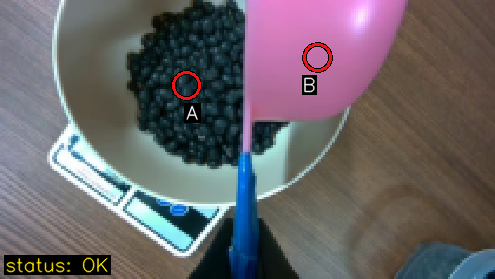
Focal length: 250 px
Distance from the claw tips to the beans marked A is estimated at 116 millimeters.
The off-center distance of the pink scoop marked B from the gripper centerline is 22 millimeters right.
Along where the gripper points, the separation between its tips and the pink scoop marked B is 6 millimeters.
